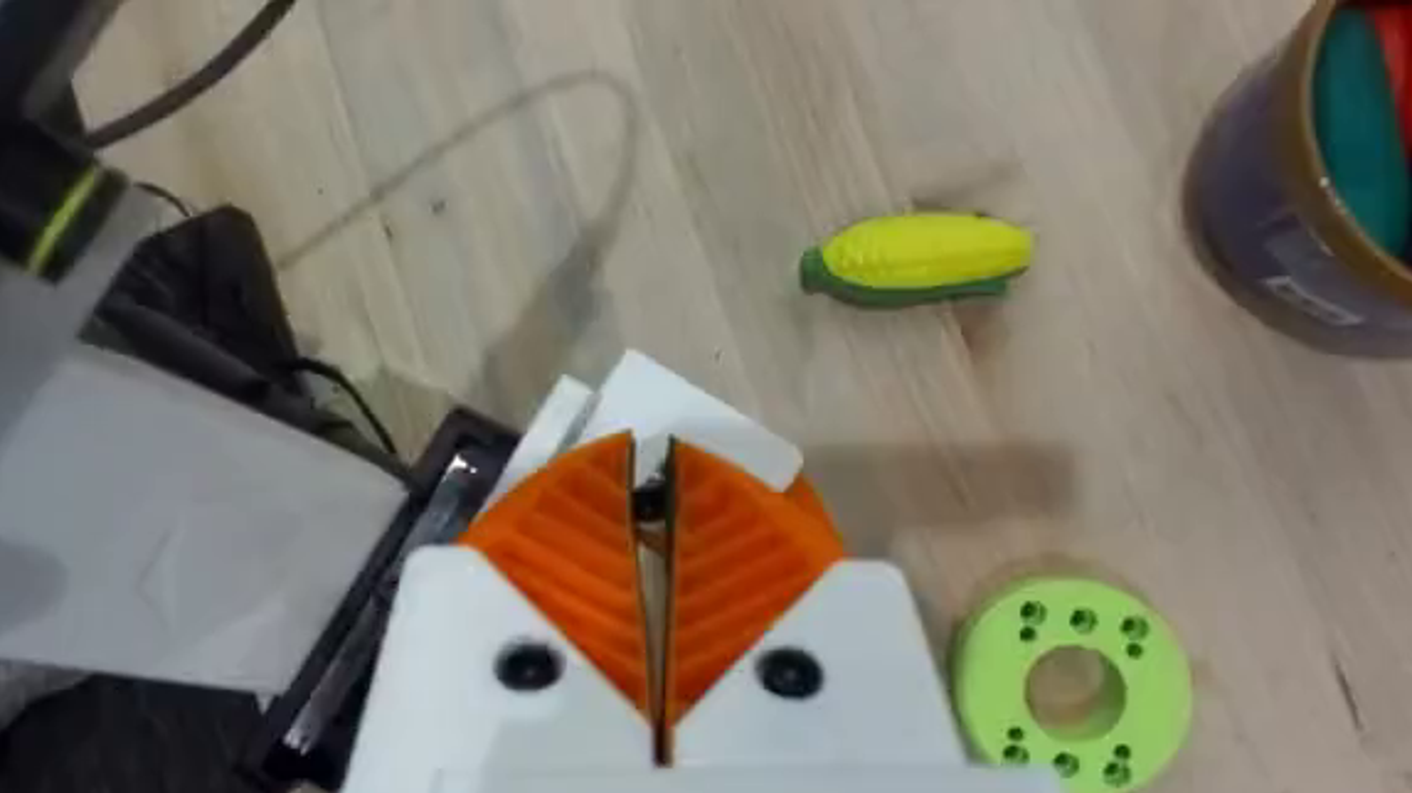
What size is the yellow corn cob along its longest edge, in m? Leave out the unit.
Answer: 0.089
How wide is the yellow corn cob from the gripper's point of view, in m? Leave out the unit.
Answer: 0.036
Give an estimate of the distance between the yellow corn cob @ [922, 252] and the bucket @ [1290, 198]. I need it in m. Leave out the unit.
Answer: 0.116
